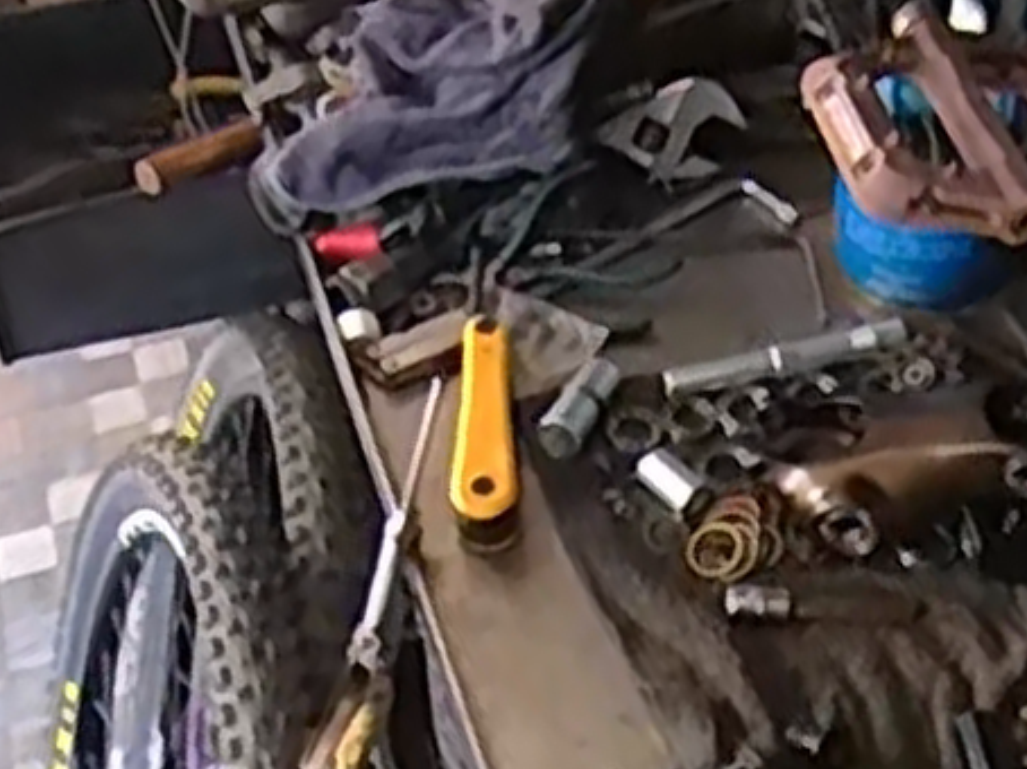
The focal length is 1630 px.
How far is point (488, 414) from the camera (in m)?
0.801
